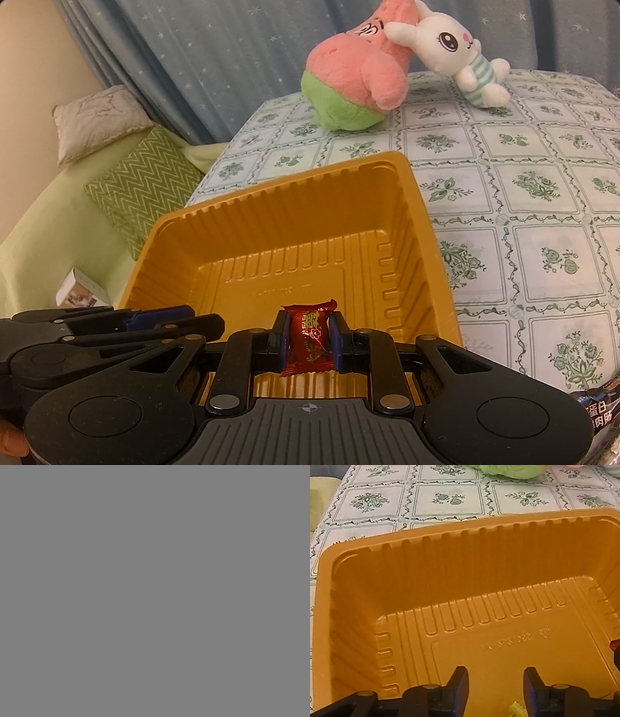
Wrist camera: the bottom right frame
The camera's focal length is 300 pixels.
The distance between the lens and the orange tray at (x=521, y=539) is 245 mm.
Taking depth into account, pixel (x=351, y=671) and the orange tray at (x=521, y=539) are 167 mm apart.
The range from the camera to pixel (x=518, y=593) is 270 mm.
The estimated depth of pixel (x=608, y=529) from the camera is 256 mm.
